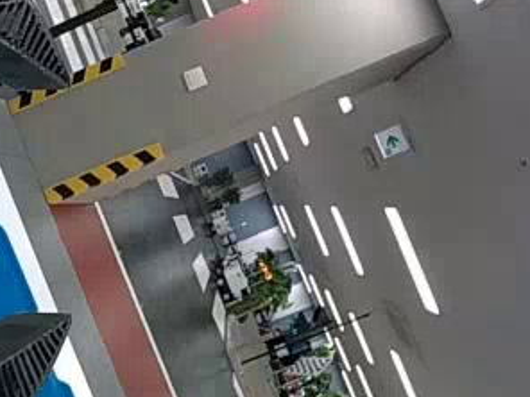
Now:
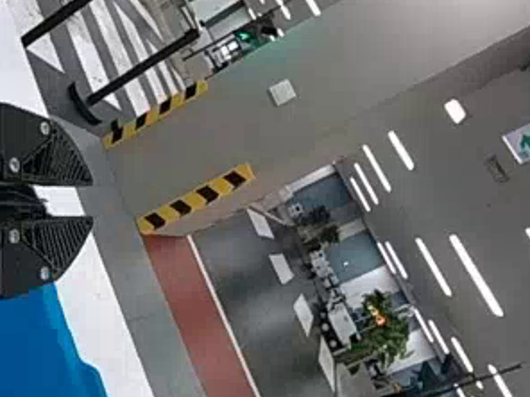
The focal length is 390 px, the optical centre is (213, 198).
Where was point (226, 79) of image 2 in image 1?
[142, 57]
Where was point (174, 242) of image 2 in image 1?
[82, 209]
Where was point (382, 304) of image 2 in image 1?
[271, 262]
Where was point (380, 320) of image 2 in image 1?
[268, 276]
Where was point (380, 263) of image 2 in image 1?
[274, 224]
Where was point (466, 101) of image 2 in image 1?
[353, 98]
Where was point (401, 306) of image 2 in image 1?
[288, 263]
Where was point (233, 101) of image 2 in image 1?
[148, 80]
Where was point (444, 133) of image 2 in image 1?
[335, 120]
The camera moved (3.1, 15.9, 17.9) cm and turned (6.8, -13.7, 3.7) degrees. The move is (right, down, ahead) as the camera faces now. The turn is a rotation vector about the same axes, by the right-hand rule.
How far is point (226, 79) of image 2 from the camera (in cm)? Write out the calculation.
Same point in image 1: (142, 57)
Lens distortion: small
Without the rotation = (142, 57) rotated by (-6.8, 13.7, -3.7) degrees = (230, 111)
Disparity in y = 111 - 79 = 32 px
Pixels from centre = 111 - 198 = -87 px
Depth = (focal length × move down - pixels from centre × move ahead) / disparity = (390 × 15.9 - (-87) × 17.9) / 32 = (6201 - (-1557.3)) / 32 = 7758.3 / 32 = 242.4 cm
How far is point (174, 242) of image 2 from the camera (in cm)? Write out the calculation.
Same point in image 1: (82, 209)
Lens distortion: small
Without the rotation = (82, 209) rotated by (-6.8, 13.7, -3.7) degrees = (181, 259)
Disparity in y = 259 - 242 = 17 px
Pixels from centre = 259 - 198 = 61 px
Depth = (focal length × move down - pixels from centre × move ahead) / disparity = (390 × 15.9 - 61 × 17.9) / 17 = (6201 - 1091.9) / 17 = 5109.1 / 17 = 300.5 cm
